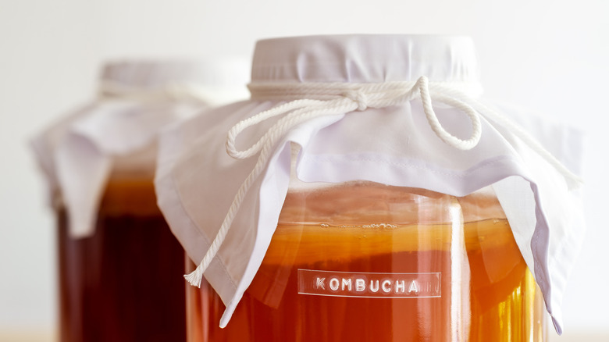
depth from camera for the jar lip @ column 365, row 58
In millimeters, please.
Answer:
609 millimeters
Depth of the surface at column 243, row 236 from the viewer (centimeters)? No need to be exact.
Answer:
59 centimeters
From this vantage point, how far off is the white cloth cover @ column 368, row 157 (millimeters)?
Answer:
582 millimeters
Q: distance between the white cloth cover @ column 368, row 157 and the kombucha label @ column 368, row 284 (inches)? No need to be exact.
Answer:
2 inches
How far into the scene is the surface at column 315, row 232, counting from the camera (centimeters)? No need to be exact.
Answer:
60 centimeters
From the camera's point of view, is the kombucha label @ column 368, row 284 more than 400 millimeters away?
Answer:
yes
